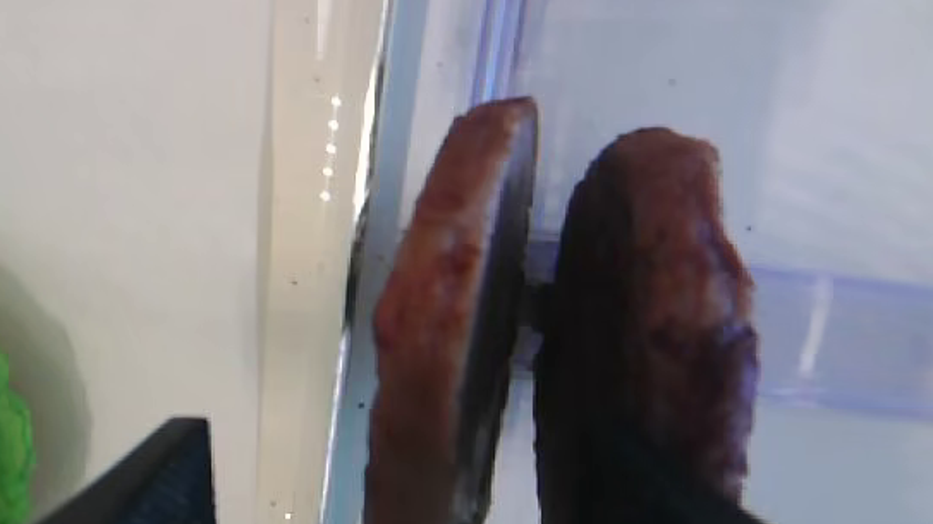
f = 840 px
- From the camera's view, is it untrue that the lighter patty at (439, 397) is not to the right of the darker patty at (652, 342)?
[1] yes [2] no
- [2]
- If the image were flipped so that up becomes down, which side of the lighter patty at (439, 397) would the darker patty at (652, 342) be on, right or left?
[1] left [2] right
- [2]
